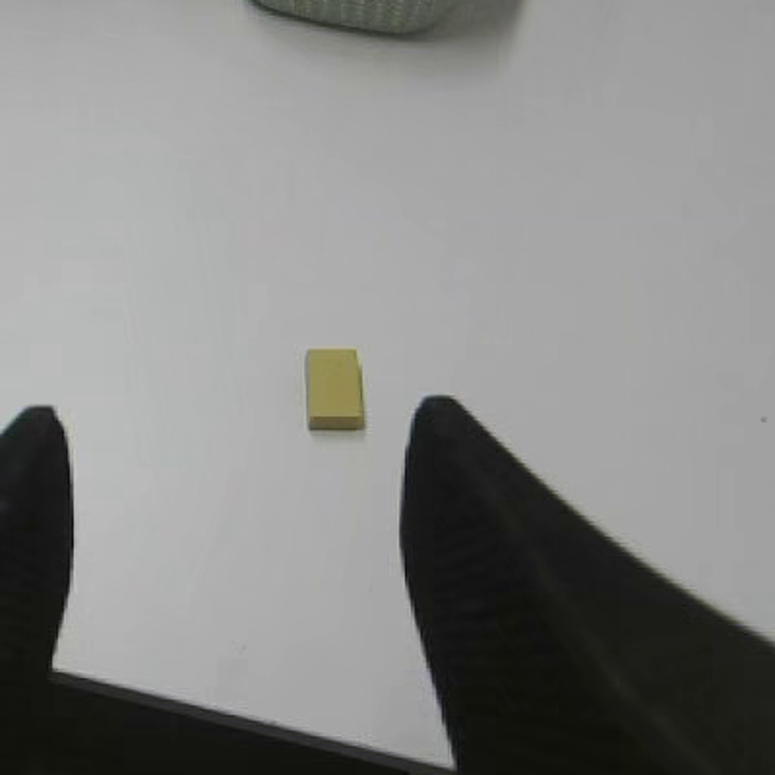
From the fingertips, the distance to the eraser at (336,390) comes to 10.1 inches.
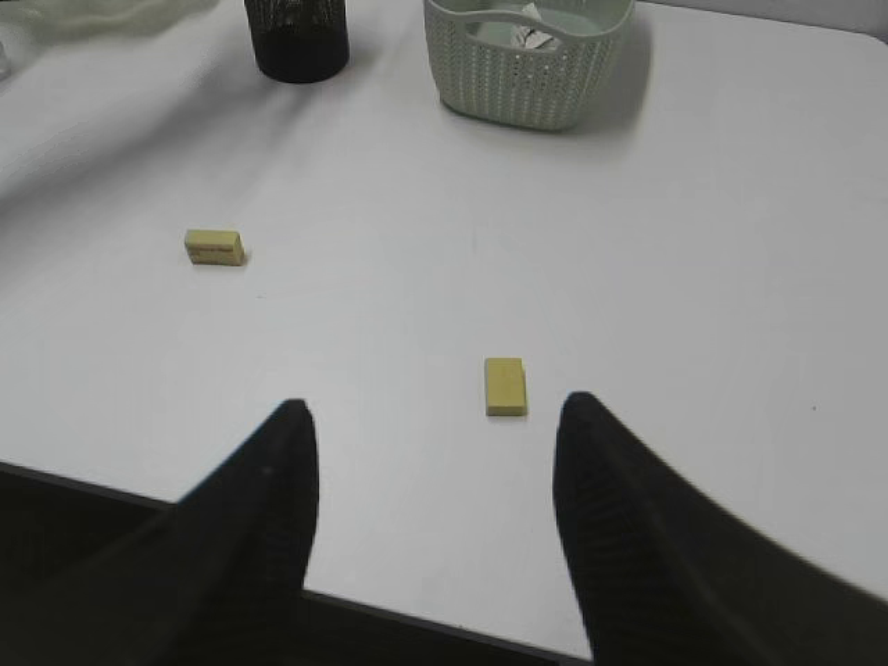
From the fingertips, the distance to the eraser at (504,373) comes to 10.2 inches.
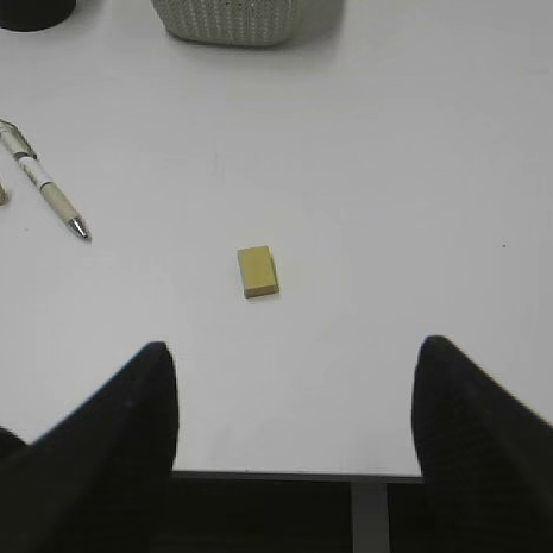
From the fingertips, the distance to the yellow eraser at (256,262) comes to 10.4 inches.
